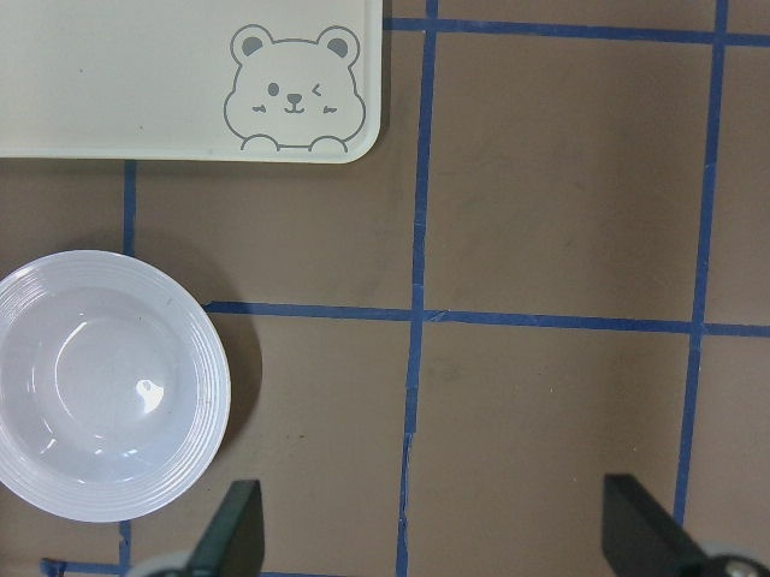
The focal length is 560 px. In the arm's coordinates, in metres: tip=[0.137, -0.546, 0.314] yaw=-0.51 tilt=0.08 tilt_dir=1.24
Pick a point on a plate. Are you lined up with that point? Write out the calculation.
Plate: at (116, 375)
Where the gripper would land: (408, 350)
Offset right in the picture ≈ -0.250 m
Offset up in the picture ≈ -0.017 m
Picture right, in the arm's axes = (cos(yaw), sin(yaw)) = (cos(-0.51), sin(-0.51)) = (0.873, -0.488)
Picture up, in the arm's axes = (-sin(yaw), cos(yaw)) = (0.488, 0.873)
Move = offset right × picture right + offset up × picture up = -0.250 × (0.873, -0.488) + (-0.017) × (0.488, 0.873) = (-0.227, 0.107) m
Target = tip + move = (0.137, -0.546) + (-0.227, 0.107) = (-0.090, -0.439) m
Distance to move = √((-0.227)² + 0.107²) = 0.251 m
Lined up (within 0.02 m)? 0.251 ≥ 0.02, so no
